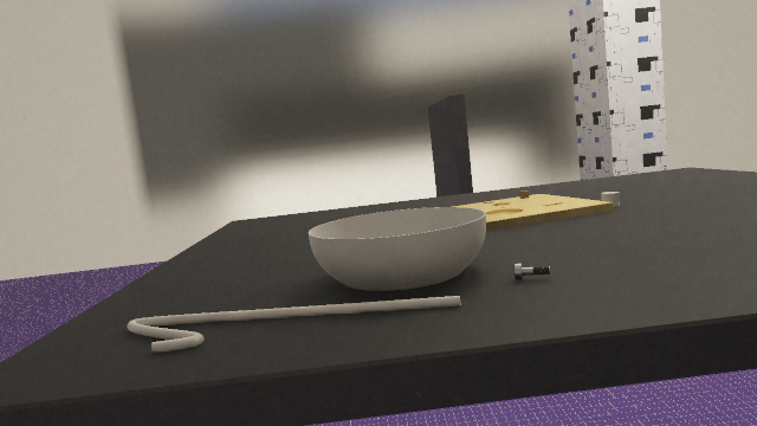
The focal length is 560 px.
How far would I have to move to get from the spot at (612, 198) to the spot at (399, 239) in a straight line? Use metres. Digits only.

0.391

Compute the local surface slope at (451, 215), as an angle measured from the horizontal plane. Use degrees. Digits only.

85

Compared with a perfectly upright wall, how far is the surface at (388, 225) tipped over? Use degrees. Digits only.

11

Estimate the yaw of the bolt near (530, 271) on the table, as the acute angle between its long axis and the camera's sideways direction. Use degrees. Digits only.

20

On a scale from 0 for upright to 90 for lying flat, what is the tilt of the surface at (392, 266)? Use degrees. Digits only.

24

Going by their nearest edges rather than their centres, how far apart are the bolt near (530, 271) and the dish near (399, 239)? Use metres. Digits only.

0.031

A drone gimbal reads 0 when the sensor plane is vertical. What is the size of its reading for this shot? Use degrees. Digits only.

7

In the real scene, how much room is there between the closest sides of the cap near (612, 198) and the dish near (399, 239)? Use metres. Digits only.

0.268

